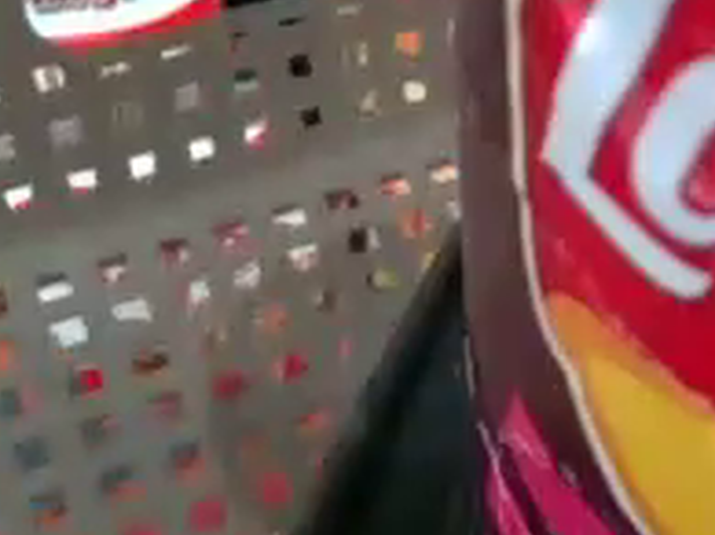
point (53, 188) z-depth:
9.4 in.
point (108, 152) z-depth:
9.4 in.
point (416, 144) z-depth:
10.1 in.
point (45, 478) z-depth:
9.0 in.
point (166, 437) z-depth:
9.1 in.
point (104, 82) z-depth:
9.1 in.
